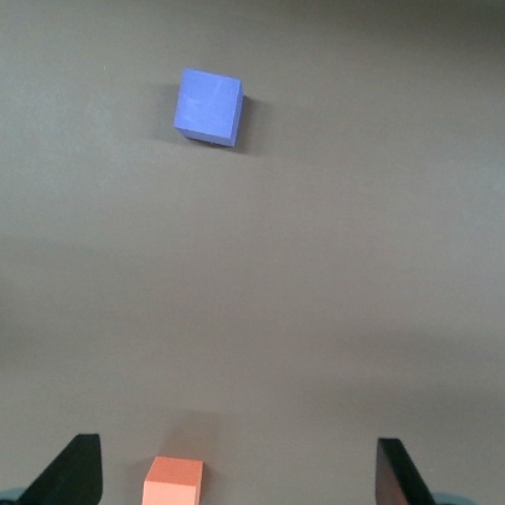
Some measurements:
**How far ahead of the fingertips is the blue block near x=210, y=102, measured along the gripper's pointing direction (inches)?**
13.3

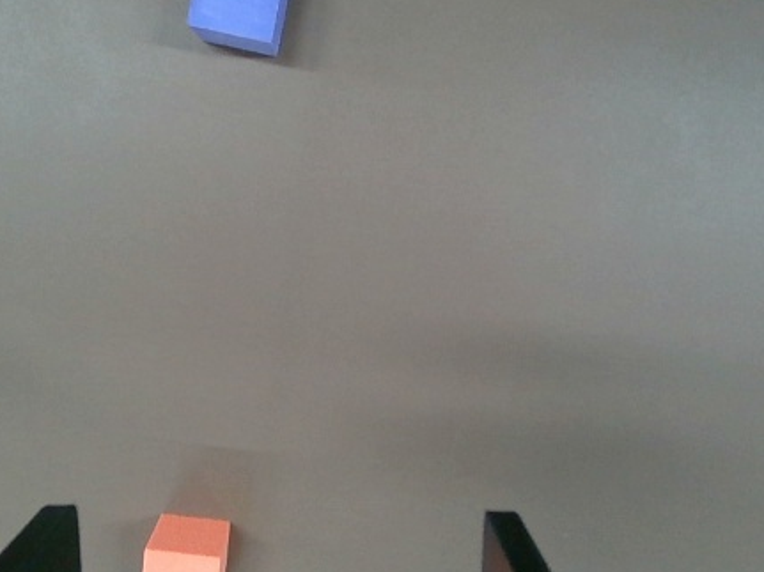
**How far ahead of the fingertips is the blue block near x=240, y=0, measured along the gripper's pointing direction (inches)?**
13.0

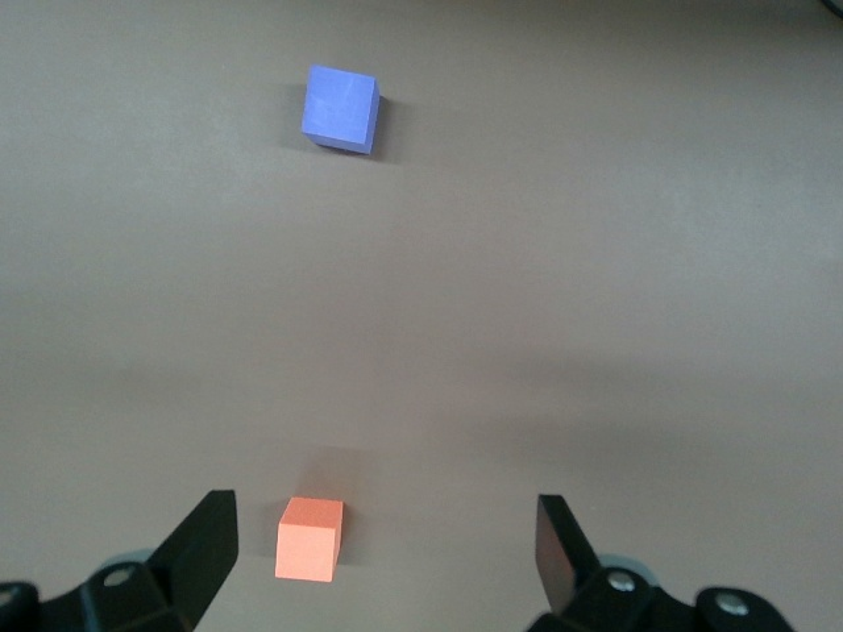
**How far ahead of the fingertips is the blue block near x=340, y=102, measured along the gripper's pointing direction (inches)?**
12.8

